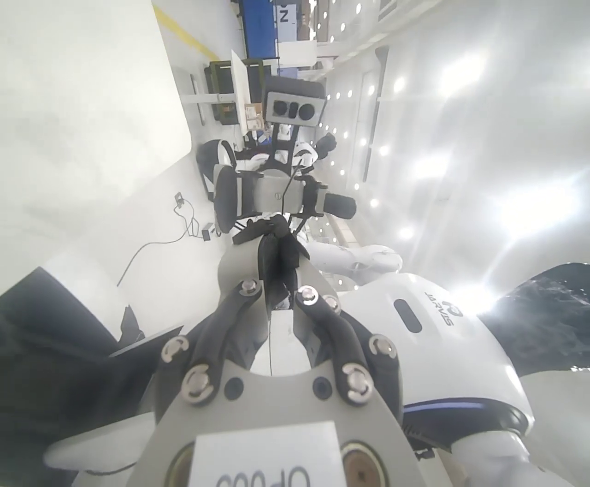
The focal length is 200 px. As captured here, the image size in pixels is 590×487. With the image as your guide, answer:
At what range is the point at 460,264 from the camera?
4917 millimetres

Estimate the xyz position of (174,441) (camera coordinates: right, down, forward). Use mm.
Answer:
(-28, 50, 52)

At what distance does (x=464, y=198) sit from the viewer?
4.730 m

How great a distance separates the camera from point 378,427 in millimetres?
52

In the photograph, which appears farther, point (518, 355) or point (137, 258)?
point (137, 258)

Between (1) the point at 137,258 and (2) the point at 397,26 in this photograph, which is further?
(2) the point at 397,26

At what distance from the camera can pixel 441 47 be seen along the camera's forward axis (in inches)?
190.13

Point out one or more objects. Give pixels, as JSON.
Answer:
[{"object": "zip tie", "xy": [276, 228]}]

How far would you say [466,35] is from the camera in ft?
14.517

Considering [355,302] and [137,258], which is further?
[137,258]

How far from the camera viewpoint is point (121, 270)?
115.2cm

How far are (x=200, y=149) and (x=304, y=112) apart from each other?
2.473m

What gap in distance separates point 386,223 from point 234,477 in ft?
24.541

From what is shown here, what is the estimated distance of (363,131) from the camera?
23.137ft

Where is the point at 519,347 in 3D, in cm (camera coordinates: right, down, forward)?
(46.1, 20.6, 40.2)

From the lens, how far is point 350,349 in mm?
66

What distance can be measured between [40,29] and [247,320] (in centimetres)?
40.2

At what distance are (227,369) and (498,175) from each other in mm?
6122
